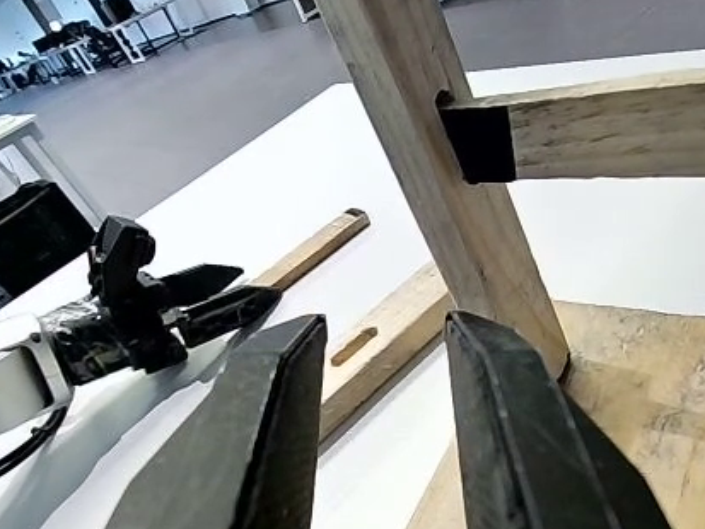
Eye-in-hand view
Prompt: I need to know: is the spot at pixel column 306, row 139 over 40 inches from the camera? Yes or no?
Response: No

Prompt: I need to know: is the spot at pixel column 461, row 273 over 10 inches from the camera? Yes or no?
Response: No

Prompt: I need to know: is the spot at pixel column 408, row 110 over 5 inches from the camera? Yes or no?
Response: Yes

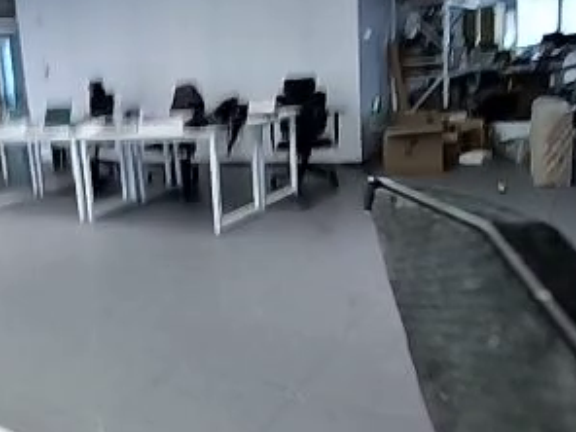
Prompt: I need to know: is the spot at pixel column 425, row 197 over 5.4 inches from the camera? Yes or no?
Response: No

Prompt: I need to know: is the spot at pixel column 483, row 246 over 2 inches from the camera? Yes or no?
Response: Yes

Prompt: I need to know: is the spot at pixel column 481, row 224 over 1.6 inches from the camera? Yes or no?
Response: Yes

